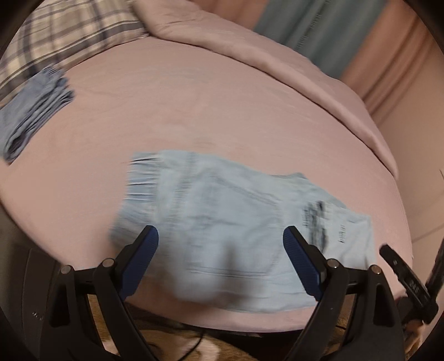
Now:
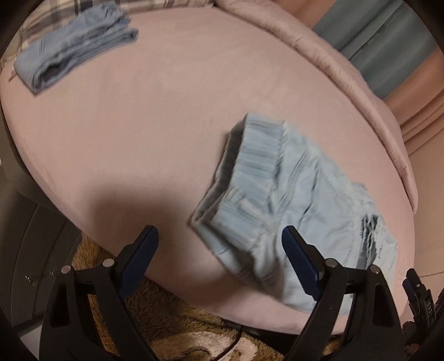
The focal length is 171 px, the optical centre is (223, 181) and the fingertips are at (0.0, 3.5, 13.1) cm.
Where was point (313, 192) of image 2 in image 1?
[208, 203]
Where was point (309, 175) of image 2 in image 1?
[201, 188]
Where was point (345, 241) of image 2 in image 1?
[270, 238]
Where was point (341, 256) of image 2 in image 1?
[267, 256]
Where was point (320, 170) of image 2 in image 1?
[218, 178]
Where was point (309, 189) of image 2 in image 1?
[202, 201]
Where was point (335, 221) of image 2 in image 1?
[253, 221]
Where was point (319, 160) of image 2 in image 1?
[215, 169]
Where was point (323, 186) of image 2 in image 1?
[225, 191]
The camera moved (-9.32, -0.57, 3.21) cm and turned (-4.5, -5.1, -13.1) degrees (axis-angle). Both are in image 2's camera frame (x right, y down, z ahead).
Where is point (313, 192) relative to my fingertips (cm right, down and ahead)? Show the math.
Match in image 1: (208, 203)
Lens distortion: too large to triangulate
Depth: about 15.5 cm
Right of the camera: about 9.1 cm
Down from the camera: about 1.1 cm
From the fingertips = (right, down, depth) - fingertips = (9.1, 1.1, 15.5) - (0.0, 3.5, 13.1) = (9.1, -2.4, 2.4) cm
Would closing now pinch that exact spot? no
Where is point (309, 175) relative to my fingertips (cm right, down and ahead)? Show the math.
Match in image 1: (201, 188)
Lens distortion: too large to triangulate
Depth: about 15.6 cm
Right of the camera: about 8.7 cm
Down from the camera: about -0.6 cm
From the fingertips = (right, down, depth) - fingertips = (8.7, -0.6, 15.6) - (0.0, 3.5, 13.1) = (8.7, -4.1, 2.5) cm
Would closing now pinch that exact spot? no
